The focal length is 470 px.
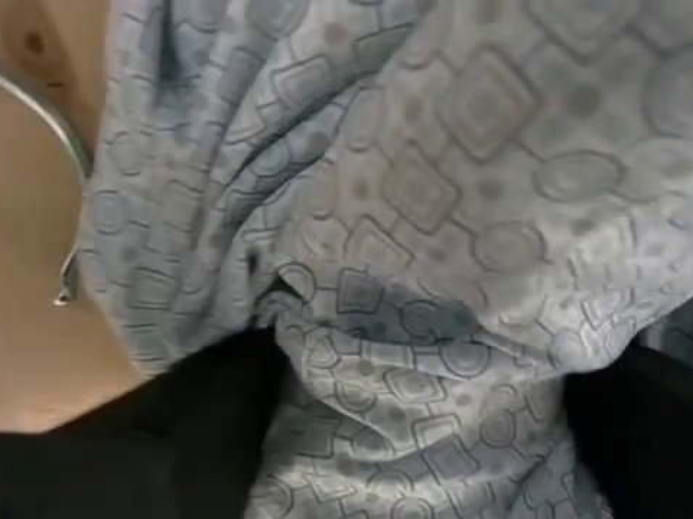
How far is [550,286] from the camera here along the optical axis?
6.7cm

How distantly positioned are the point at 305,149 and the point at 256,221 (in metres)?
0.015

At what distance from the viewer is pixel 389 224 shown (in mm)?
72

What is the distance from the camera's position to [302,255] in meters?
0.078

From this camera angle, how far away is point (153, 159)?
82 millimetres

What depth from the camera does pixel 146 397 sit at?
0.070 m

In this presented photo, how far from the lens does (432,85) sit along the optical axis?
0.064m

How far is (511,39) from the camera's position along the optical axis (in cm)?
5.7

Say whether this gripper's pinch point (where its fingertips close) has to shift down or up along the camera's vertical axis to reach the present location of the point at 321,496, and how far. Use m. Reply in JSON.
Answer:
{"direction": "down", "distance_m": 0.023}

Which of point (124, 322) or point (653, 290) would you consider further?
point (124, 322)

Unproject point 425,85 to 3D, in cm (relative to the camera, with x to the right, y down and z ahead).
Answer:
(1.1, -2.4, 6.4)

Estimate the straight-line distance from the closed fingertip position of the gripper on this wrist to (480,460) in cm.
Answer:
3.4

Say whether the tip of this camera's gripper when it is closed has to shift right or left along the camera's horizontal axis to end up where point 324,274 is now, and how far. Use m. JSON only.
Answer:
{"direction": "left", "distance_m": 0.022}

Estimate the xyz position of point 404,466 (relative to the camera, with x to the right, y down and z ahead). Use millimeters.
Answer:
(10, 36, 80)

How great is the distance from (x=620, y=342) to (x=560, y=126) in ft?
0.124

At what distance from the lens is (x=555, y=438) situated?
0.265ft

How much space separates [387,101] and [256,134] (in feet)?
0.079

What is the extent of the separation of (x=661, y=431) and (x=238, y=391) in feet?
0.217

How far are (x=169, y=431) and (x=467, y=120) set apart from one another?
0.185 ft

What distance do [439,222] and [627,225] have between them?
0.026m

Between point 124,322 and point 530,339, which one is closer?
point 530,339

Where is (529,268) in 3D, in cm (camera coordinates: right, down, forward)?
(2.6, 0.1, 6.6)

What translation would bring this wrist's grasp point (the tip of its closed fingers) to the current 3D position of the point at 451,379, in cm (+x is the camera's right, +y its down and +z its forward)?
(-0.2, 0.0, -3.6)

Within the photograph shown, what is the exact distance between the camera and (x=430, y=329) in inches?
3.00
